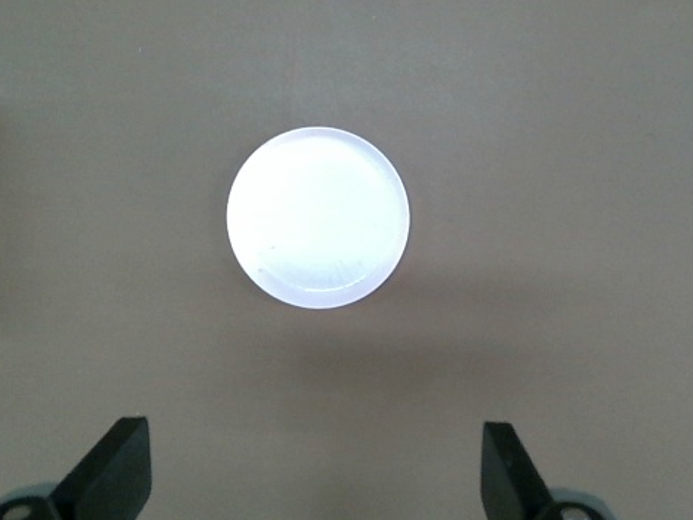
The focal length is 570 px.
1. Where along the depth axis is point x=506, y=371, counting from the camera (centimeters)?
60.9 centimeters
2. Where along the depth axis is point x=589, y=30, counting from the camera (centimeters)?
54.4 centimeters
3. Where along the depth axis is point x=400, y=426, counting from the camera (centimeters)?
62.5 centimeters
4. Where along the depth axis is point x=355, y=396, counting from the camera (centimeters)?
62.2 centimeters
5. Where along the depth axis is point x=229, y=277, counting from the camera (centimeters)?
60.5 centimeters
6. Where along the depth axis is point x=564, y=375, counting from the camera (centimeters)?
60.7 centimeters
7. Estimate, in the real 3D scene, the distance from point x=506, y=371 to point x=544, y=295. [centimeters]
9.1 centimeters
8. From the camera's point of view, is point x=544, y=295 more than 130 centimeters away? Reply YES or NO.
NO
